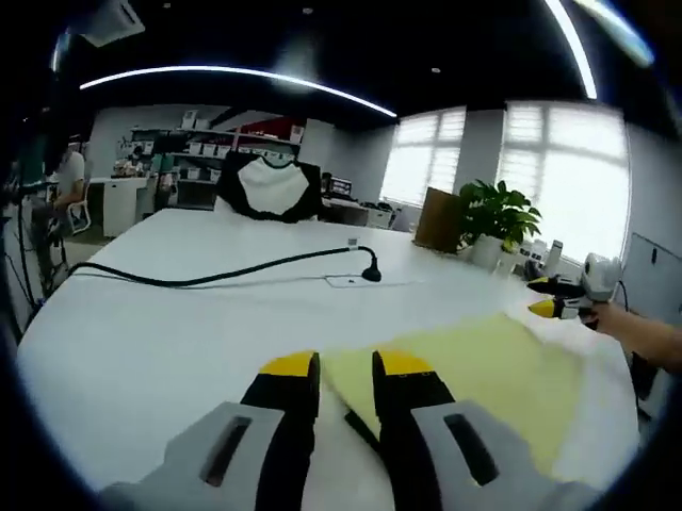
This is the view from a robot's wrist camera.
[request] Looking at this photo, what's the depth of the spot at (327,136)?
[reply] Approximately 4.77 m.
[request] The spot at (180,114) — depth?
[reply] It's roughly 3.10 m from the lens.
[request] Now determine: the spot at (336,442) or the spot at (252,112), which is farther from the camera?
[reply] The spot at (252,112) is the more distant one.
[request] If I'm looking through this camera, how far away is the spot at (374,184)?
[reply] I'd say 4.45 m.
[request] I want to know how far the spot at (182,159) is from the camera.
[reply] About 3.49 m.
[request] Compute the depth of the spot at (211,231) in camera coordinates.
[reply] The camera is 0.48 m from the spot at (211,231).
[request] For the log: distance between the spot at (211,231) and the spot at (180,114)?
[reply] They're about 5.14 m apart.
